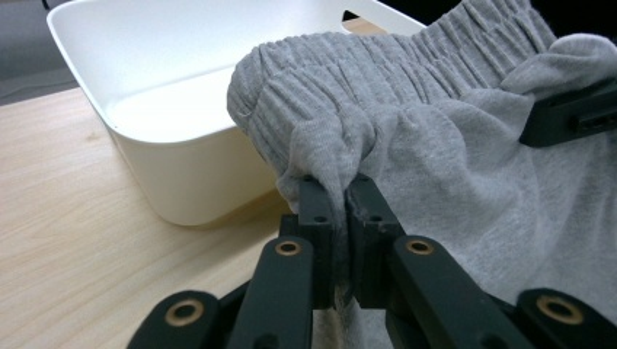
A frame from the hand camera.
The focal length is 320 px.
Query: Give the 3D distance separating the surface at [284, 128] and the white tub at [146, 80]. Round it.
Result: 28 centimeters
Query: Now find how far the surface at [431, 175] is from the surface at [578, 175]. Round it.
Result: 9 centimeters
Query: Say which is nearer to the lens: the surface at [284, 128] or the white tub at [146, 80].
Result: the surface at [284, 128]
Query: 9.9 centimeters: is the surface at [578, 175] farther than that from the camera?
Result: yes
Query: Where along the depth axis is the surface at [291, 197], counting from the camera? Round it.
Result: 12 centimeters
